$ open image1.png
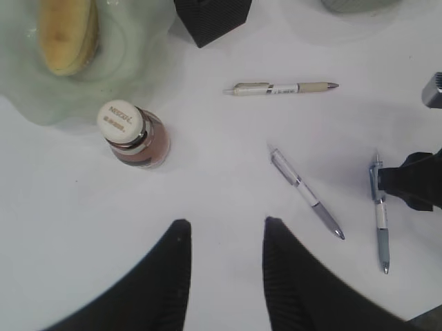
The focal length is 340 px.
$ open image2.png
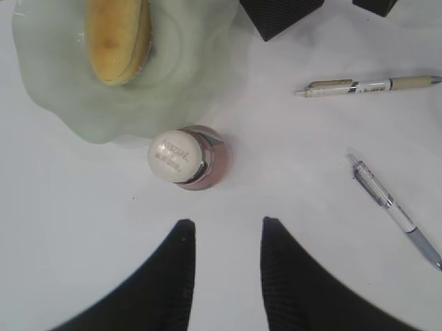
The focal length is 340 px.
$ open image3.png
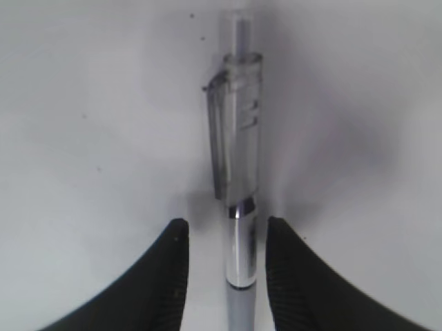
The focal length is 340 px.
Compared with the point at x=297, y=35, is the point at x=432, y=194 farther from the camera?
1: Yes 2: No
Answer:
1
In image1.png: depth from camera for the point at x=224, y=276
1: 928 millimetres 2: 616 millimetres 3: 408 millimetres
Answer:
3
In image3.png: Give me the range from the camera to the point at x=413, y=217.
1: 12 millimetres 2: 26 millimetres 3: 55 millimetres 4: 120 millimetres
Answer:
4
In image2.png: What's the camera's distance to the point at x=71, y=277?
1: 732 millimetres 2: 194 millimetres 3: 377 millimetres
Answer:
3
